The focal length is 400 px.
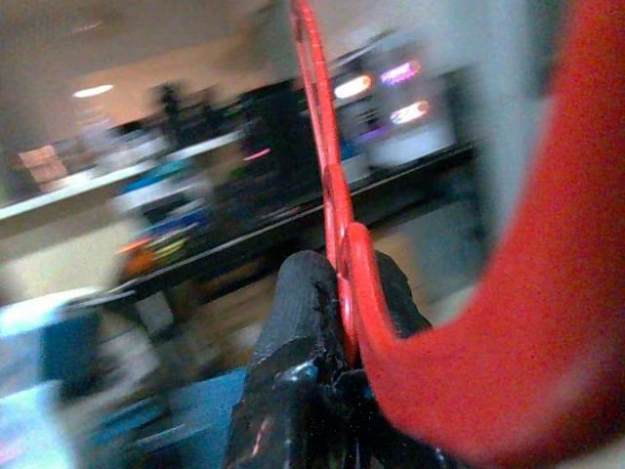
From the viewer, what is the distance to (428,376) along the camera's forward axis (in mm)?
52

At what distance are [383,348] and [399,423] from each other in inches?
0.40

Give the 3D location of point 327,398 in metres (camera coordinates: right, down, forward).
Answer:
(0.002, 0.027, 0.062)

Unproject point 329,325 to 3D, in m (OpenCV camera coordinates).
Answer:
(0.003, 0.017, 0.069)

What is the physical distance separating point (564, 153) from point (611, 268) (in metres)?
0.014

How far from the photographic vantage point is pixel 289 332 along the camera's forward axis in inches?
2.62

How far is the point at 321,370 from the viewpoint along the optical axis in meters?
0.062

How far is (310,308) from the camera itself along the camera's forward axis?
71 mm

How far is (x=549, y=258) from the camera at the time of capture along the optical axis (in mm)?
46

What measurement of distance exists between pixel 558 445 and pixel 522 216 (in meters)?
0.028

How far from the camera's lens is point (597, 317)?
45 mm

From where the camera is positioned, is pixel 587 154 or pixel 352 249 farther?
pixel 352 249

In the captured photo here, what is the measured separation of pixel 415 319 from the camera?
0.073m

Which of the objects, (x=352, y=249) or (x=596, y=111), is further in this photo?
(x=352, y=249)

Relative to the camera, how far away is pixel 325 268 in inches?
3.18

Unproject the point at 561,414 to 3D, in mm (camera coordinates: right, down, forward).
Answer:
(30, 22, 47)

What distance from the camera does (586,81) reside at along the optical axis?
0.046 meters
